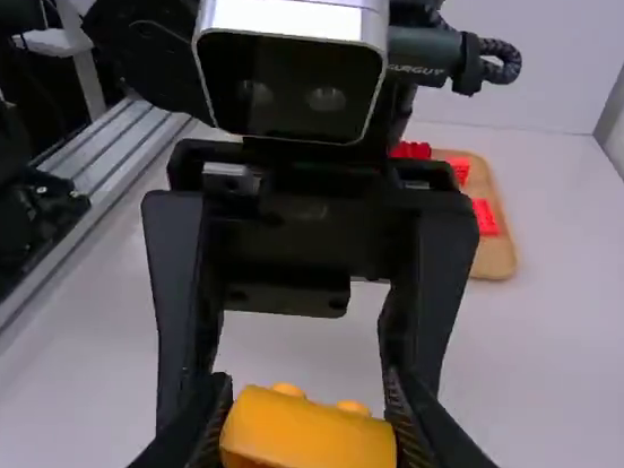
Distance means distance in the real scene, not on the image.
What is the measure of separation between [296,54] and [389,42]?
22 mm

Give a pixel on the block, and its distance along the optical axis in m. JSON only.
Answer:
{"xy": [306, 442], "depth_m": 0.077}

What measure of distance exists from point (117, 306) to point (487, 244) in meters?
0.412

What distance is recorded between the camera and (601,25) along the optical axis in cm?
64.4

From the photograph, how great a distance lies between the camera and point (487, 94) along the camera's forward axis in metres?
0.731

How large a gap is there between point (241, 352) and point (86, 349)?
0.141m

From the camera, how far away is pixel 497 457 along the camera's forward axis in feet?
1.096

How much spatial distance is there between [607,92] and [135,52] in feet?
2.494

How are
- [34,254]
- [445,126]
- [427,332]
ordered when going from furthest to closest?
1. [445,126]
2. [34,254]
3. [427,332]

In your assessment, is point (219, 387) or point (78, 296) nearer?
point (219, 387)

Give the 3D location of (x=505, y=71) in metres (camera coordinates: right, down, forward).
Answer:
(0.048, -0.040, 0.109)

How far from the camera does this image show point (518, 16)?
25.63 inches

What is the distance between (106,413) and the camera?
354mm

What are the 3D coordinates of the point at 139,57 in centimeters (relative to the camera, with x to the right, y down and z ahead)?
(-7.9, -8.1, 20.2)

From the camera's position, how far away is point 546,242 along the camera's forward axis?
53.1 centimetres

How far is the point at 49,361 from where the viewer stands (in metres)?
0.390

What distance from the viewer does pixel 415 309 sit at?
0.416ft
